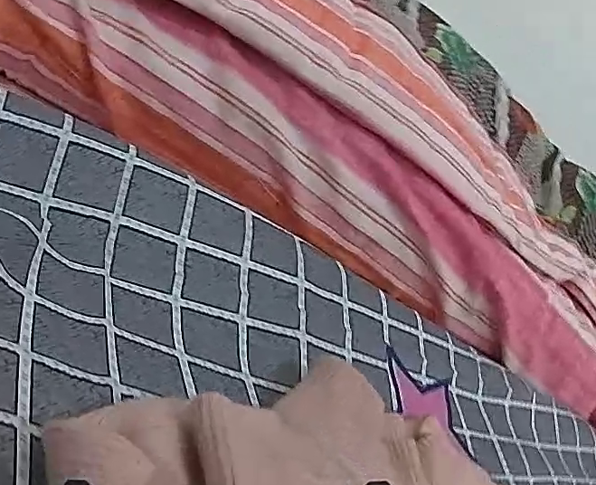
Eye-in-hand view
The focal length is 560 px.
**Question:** The point at (192, 181) is how far from the camera in centimeters? Round it. Answer in JSON.
**Answer:** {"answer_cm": 34}

**Question:** The point at (248, 213) is how far from the camera in centimeters? Round it. Answer in JSON.
**Answer:** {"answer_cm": 36}

**Question:** The point at (176, 147) is how far from the camera in centimeters? Round it. Answer in JSON.
**Answer:** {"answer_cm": 39}

**Question:** The point at (447, 162) is how far from the camera in centimeters? Round it. Answer in JSON.
**Answer:** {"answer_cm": 45}

**Question:** The point at (229, 122) is how far from the camera in centimeters? Round it. Answer in JSON.
**Answer:** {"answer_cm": 39}

**Question:** The point at (276, 479) is how far from the camera in centimeters? Round it. Answer in JSON.
**Answer:** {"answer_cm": 19}

**Question:** Find the distance between the point at (229, 122) and the point at (269, 314). Report lengths in centimeters. Round it. Answer in JSON.
**Answer:** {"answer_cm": 14}

